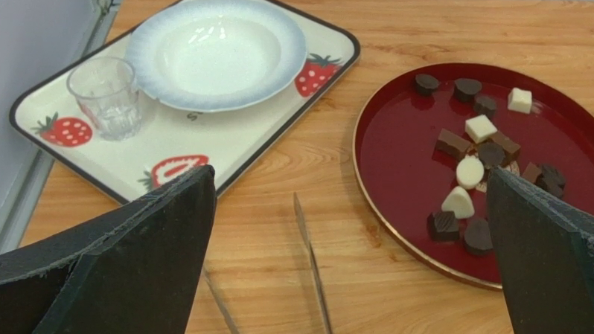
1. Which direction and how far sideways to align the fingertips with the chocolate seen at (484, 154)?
14.2 cm to the right
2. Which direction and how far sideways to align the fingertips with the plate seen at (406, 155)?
5.9 cm to the right
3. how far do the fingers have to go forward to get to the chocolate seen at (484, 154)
22.7 cm
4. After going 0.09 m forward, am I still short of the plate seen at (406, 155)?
yes
